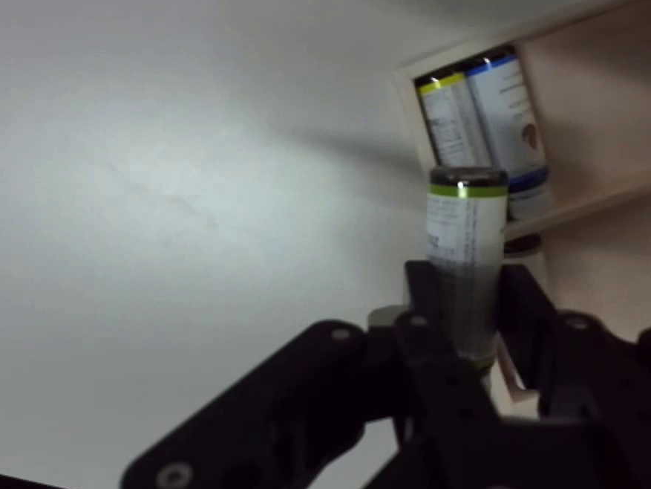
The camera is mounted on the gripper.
Distance of the spot at (x=494, y=318) from the lens?
[1] 11.5 centimetres
[2] 16.3 centimetres
[3] 32.7 centimetres
[4] 23.1 centimetres
2
From the camera, how far is the spot at (x=510, y=246)?
[1] 15.9 centimetres
[2] 9.9 centimetres
[3] 25.6 centimetres
3
Please tell me the depth of the spot at (x=559, y=330) as seen from the camera.
[1] 8.3 centimetres
[2] 12.2 centimetres
[3] 18.0 centimetres
[4] 26.5 centimetres
2
